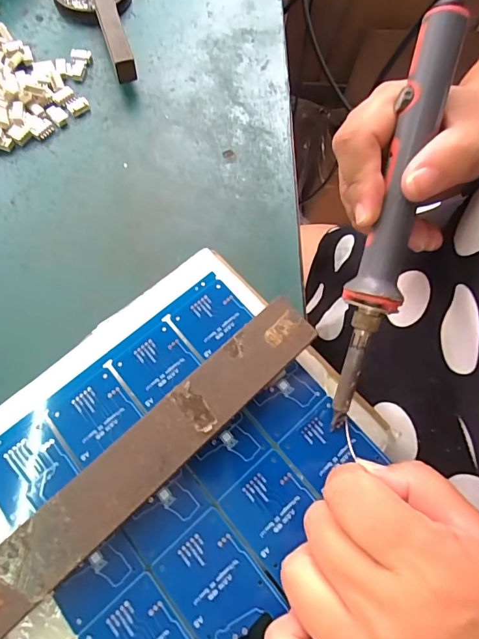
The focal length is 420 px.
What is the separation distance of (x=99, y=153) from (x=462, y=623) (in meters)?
0.319

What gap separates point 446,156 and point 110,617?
0.252 m

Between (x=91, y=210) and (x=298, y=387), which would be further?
(x=91, y=210)

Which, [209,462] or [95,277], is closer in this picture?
[209,462]

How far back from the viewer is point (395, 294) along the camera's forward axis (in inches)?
7.98

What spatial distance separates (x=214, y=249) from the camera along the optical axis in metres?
0.282

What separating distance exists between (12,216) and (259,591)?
0.269 metres

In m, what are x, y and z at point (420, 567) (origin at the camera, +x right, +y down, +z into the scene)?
(0.061, 0.084, 0.158)

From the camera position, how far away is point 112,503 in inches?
7.78

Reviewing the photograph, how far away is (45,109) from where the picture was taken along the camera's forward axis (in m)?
0.302

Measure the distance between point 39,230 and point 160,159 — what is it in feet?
0.329

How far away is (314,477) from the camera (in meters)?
0.224

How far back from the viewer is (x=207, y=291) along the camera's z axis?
0.823 feet

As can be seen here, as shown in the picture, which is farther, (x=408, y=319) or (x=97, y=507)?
(x=408, y=319)

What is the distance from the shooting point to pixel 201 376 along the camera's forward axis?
8.65 inches

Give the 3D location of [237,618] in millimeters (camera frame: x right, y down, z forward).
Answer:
(-2, 133, 203)

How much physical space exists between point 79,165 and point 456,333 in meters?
0.267

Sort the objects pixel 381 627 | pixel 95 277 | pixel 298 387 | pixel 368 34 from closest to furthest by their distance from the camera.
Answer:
pixel 381 627 → pixel 298 387 → pixel 95 277 → pixel 368 34

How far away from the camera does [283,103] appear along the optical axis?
329 millimetres

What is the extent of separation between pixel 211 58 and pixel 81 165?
0.149 meters

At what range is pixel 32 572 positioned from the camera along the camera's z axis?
0.611ft

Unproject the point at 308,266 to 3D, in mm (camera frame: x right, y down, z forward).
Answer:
(73, -59, 454)

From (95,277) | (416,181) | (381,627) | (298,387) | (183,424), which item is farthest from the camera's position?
(95,277)
